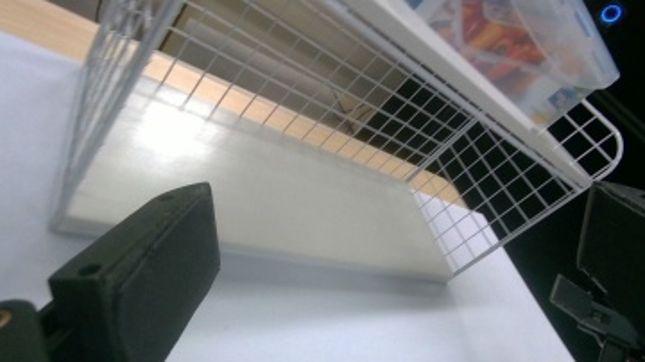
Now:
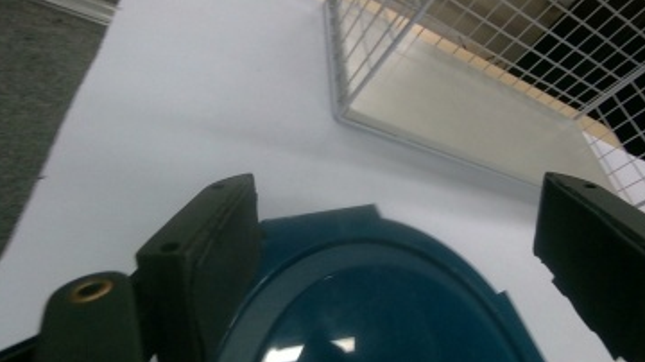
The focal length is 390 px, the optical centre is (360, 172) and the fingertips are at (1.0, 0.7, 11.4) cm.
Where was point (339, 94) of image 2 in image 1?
[63, 191]
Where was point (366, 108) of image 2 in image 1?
[99, 209]
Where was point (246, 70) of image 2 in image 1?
out of view
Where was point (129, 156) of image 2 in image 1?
out of view
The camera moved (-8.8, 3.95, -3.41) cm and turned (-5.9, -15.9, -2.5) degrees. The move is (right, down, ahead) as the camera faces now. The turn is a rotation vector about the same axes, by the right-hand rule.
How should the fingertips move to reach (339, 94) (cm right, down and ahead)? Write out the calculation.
Match in image 1: (63, 191)
Lens distortion: small
Corrected for the turn = (63, 191) rotated by (5.9, 15.9, 2.5) degrees = (207, 142)
Disparity in x = 207 - 339 = -132 px
Pixels from centre = 207 - 360 = -153 px
Depth = (focal length × move right - pixels from centre × move ahead) / disparity = (390 × (-8.8) - (-153) × (-3.41)) / (-132) = (-3432 - 521.73) / (-132) = -3953.73 / (-132) = 30.0 cm
Right of the camera = (x - centre x) × depth / focal length = (339 - 360) × 30.0 / 390 = -1.6 cm
Down from the camera = (y - centre y) × depth / focal length = (94 - 172) × 30.0 / 390 = -6.0 cm
Offset = (right, down, depth) - fingertips = (-1.6, -6.0, 30.0) - (1.0, 0.7, 11.4) = (-2.6, -6.7, 18.6) cm
Between the fingers? no
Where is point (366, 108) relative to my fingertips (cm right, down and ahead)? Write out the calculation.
Match in image 1: (99, 209)
Lens distortion: small
Corrected for the turn = (99, 209) rotated by (5.9, 15.9, 2.5) degrees = (234, 159)
Disparity in x = 234 - 366 = -132 px
Pixels from centre = 234 - 360 = -126 px
Depth = (focal length × move right - pixels from centre × move ahead) / disparity = (390 × (-8.8) - (-126) × (-3.41)) / (-132) = (-3432 - 429.66) / (-132) = -3861.66 / (-132) = 29.3 cm
Right of the camera = (x - centre x) × depth / focal length = (366 - 360) × 29.3 / 390 = 0.5 cm
Down from the camera = (y - centre y) × depth / focal length = (108 - 172) × 29.3 / 390 = -4.8 cm
Offset = (right, down, depth) - fingertips = (0.5, -4.8, 29.3) - (1.0, 0.7, 11.4) = (-0.5, -5.5, 17.9) cm
Between the fingers? no
